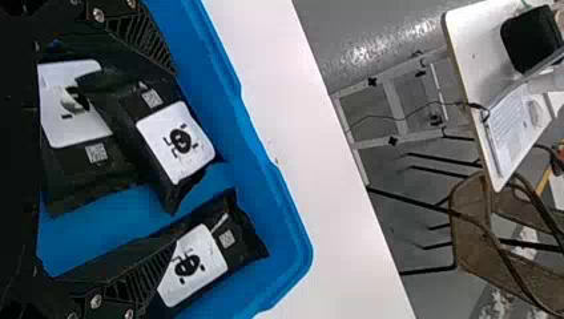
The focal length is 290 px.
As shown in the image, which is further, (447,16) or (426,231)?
(426,231)

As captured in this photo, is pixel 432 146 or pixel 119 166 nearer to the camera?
pixel 119 166

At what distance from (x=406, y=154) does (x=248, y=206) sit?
175.1 cm

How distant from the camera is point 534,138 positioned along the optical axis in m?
1.17

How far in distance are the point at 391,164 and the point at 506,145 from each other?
0.82 meters

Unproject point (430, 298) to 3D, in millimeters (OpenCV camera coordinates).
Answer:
(1003, 952, 1935)

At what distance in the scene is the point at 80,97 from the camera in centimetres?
24.0

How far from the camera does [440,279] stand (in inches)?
79.71

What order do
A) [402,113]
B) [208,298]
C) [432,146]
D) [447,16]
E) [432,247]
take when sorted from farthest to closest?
[432,146] > [432,247] > [402,113] > [447,16] > [208,298]

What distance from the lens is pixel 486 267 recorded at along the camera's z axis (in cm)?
135.4

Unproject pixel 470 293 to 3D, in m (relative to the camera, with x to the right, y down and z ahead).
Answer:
(1.483, 1.066, 2.249)

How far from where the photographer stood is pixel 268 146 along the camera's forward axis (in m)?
0.38

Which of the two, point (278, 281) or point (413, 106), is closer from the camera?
point (278, 281)

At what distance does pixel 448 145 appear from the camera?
7.172ft

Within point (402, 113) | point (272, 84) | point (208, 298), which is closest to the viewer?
point (208, 298)

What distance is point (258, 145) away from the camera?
295mm

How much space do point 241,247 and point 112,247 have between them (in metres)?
0.12

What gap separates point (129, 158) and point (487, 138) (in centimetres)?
101.7

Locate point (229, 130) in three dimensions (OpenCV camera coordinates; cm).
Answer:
(-5.5, -2.9, 29.9)

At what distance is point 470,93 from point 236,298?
918 mm

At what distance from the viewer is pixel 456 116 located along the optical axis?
227.4 centimetres

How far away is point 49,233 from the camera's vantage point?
0.24m
